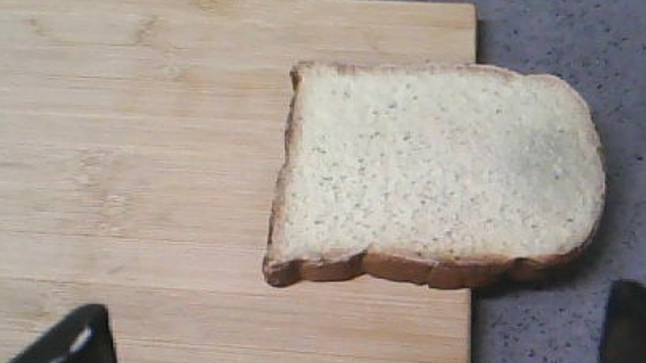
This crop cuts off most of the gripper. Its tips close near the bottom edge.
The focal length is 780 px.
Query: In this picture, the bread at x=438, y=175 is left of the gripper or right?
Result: Right
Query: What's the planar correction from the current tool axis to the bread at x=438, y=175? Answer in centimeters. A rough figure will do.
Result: 3 centimeters right and 6 centimeters down
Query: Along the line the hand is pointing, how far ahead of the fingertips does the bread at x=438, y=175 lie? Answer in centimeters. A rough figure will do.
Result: 21 centimeters
